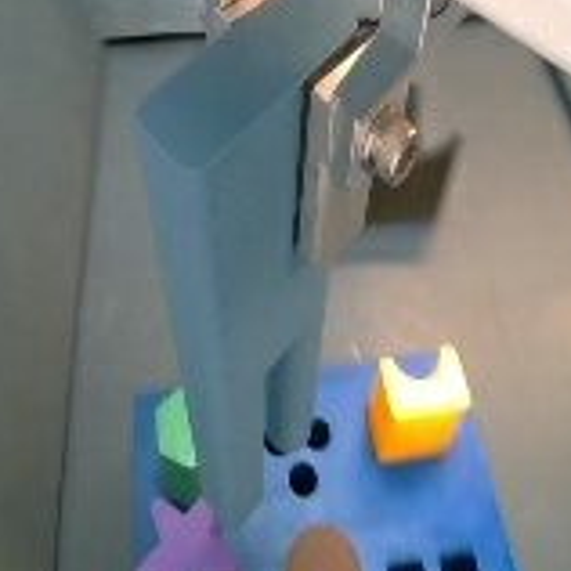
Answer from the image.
[request] How much further from the camera does the surface at (30, 536) appear to be than the surface at (168, 453)? (in cm)
[reply] 5.0 cm
[request] How much further from the camera does the surface at (399, 565) appear to be than the surface at (240, 222)? (in cm)
[reply] 21.8 cm
[request] Give me the range from the camera to the surface at (424, 489). (in cm)
[reply] 36.3 cm
